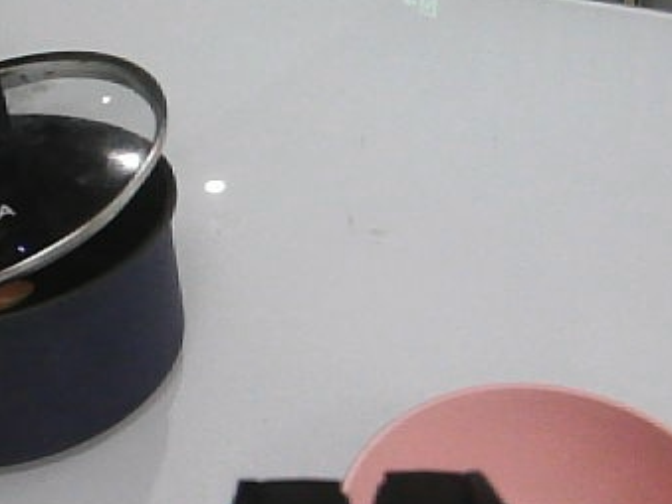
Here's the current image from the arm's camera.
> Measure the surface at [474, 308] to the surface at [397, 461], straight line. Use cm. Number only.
16.9
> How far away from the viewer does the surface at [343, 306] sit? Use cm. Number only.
50.7
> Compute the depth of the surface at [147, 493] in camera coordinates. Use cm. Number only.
40.6
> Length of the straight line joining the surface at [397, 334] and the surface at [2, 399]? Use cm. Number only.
19.1
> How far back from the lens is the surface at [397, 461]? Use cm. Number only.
34.8
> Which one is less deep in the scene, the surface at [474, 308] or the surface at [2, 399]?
surface at [2, 399]
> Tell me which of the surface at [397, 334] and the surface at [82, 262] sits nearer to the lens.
surface at [82, 262]
